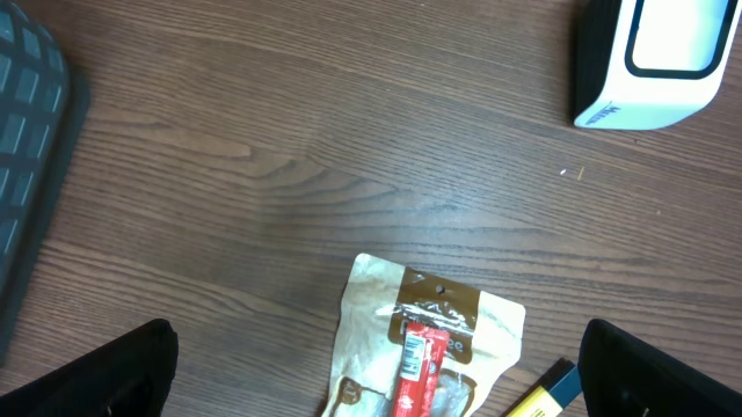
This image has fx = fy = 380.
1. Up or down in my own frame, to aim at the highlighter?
down
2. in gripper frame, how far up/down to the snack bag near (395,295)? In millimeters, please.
down: 132
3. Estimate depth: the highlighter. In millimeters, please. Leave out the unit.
312
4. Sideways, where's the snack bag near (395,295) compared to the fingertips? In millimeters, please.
right: 19
